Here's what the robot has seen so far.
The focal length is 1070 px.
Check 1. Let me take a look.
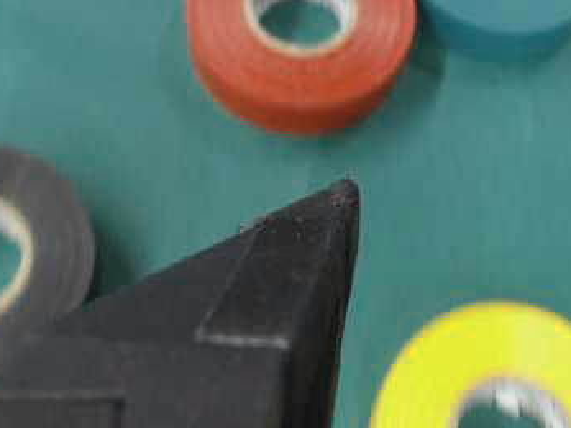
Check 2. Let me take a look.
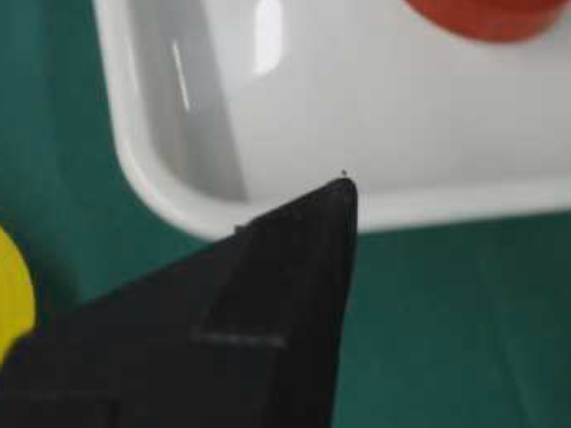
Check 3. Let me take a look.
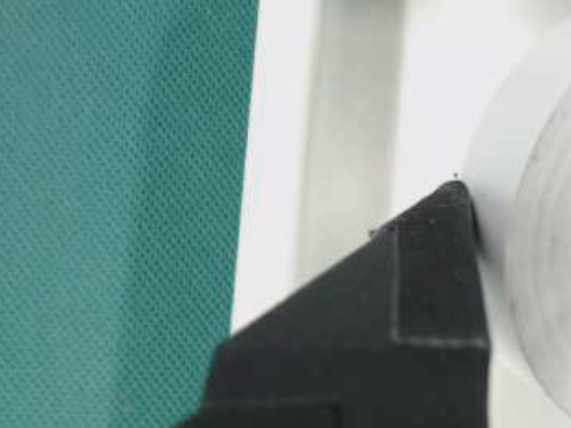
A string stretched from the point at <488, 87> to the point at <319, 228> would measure 50 millimetres.
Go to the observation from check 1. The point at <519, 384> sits 296 millimetres from the camera.
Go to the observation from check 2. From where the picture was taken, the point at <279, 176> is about 332 millimetres away.
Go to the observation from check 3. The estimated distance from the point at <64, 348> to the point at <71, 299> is 9 millimetres.
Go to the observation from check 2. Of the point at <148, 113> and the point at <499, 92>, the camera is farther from the point at <499, 92>.
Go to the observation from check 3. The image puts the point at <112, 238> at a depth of 212 millimetres.
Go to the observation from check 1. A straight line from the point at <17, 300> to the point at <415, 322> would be 115 millimetres long.
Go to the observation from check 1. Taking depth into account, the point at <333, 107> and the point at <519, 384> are 100 millimetres apart.
